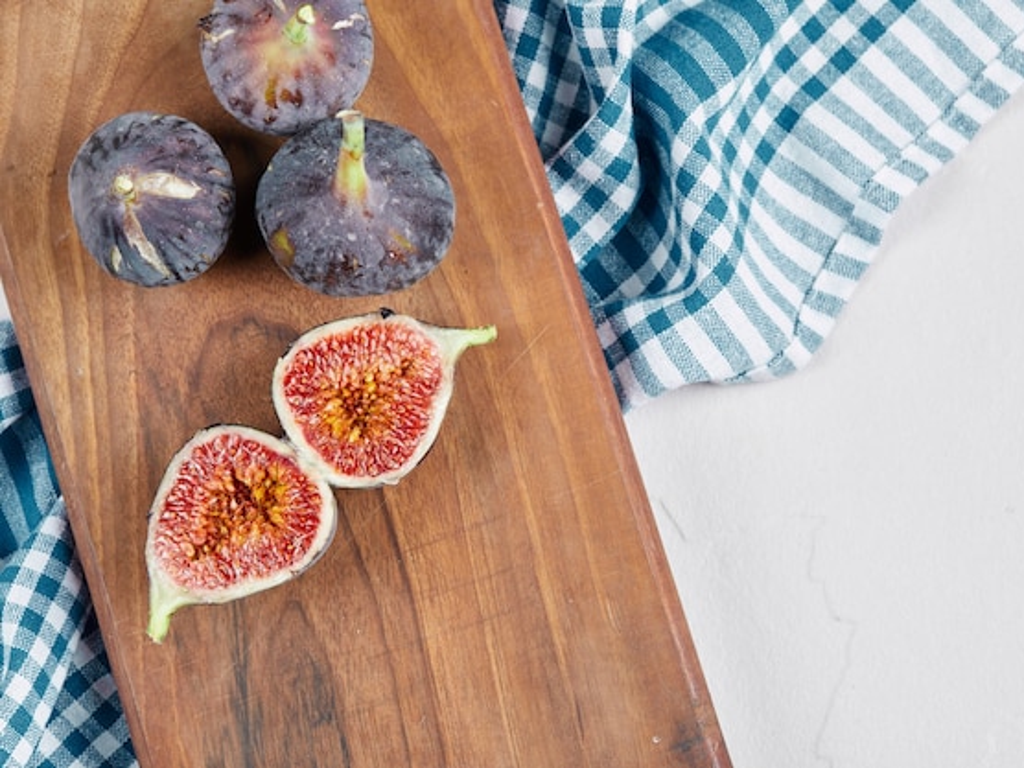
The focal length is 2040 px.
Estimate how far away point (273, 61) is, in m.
0.520
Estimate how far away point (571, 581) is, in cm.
57.3
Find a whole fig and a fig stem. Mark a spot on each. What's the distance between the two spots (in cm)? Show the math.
Whole fig: pixel (356, 207), depth ~ 51.5 cm
Fig stem: pixel (352, 159), depth ~ 50.7 cm
Gap in the image plane ~ 1.1 cm
Depth gap = 51.5 - 50.7 = 0.8 cm
Total distance = sqrt(gap in the image plane**2 + depth gap**2) = sqrt(1.1**2 + 0.8**2) = 1.4 cm
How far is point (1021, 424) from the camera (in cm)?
62.8
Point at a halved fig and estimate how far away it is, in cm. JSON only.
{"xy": [369, 395], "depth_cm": 55.2}
